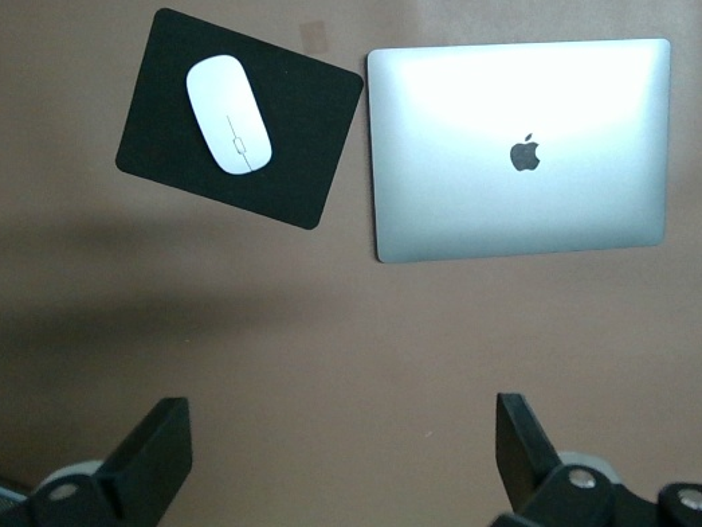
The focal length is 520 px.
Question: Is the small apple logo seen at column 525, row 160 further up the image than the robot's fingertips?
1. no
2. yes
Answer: 2.

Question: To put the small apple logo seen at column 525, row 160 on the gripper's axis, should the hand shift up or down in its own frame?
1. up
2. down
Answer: 1.

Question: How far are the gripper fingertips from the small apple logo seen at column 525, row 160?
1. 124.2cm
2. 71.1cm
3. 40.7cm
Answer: 3.

